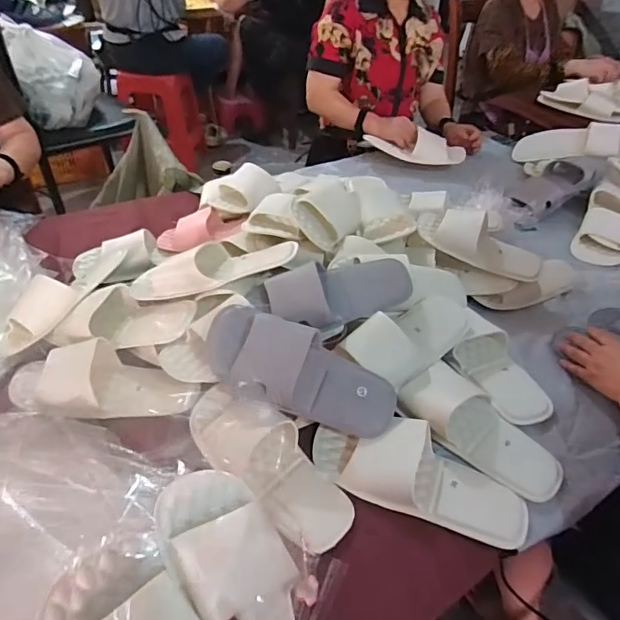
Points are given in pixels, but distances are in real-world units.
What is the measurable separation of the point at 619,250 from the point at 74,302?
975 mm

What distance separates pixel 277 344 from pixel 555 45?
5.325ft

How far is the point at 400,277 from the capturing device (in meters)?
0.684

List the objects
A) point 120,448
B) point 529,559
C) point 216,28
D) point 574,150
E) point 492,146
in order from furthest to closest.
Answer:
point 216,28, point 492,146, point 574,150, point 529,559, point 120,448

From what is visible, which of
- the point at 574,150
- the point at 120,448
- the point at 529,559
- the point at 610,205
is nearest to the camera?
the point at 120,448

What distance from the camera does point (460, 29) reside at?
1.620m

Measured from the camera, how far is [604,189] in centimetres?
100.5

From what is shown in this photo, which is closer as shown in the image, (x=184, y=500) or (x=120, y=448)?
(x=184, y=500)

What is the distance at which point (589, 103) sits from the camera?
1.184m

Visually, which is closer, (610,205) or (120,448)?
(120,448)

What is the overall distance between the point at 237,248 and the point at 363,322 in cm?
26.6

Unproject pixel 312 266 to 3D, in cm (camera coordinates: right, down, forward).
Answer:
(0.4, -6.0, 66.5)

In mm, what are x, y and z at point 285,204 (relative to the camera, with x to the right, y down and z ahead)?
(-42, -181, 818)

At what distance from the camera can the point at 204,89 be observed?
2430mm

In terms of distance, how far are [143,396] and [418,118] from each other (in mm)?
1158

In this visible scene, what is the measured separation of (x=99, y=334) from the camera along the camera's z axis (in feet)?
2.260

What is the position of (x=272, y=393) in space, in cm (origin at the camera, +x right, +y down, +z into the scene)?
(-4.5, 10.1, 57.8)

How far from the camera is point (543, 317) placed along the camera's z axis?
0.781 metres

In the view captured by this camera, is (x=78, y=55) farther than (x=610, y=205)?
Yes

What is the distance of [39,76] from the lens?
5.437 ft

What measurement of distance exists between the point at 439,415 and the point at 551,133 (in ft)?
2.954

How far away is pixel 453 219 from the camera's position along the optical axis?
81.1 centimetres

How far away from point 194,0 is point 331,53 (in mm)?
1517
